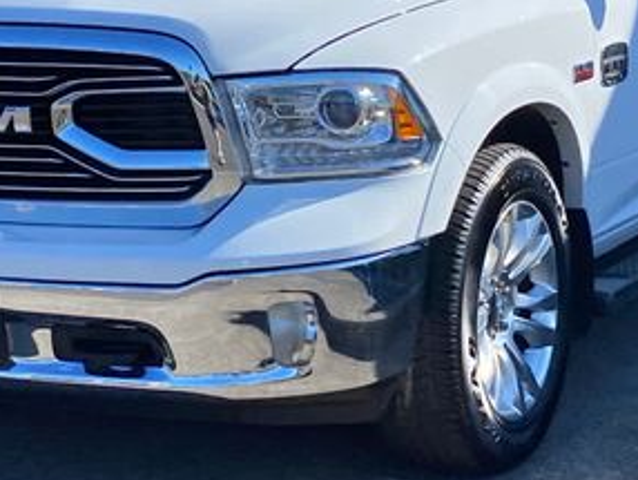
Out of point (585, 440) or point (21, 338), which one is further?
point (585, 440)

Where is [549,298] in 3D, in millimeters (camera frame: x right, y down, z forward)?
(655, 164, 4532)

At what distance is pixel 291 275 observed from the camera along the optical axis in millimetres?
3639

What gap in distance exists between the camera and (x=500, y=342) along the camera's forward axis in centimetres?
432

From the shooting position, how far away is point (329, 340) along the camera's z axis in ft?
12.2

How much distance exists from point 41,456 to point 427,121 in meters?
1.70

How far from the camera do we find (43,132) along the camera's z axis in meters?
3.82

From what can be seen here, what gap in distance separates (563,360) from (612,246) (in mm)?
662

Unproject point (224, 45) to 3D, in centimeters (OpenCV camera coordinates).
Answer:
(-22, -45, 370)

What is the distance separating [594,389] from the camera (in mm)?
5304

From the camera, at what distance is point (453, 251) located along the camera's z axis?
394 cm

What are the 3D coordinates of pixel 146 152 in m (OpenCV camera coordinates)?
(-0.41, -0.21, 3.76)

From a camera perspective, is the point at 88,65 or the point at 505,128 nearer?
the point at 88,65

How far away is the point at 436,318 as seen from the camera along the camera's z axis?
12.9 ft

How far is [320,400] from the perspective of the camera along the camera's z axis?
383 cm

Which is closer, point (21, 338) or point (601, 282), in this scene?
point (21, 338)

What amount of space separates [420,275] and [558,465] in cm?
102

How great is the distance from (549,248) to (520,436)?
21.0 inches

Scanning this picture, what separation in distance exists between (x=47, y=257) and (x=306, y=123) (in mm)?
680

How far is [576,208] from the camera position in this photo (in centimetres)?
476

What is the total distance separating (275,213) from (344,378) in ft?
1.41
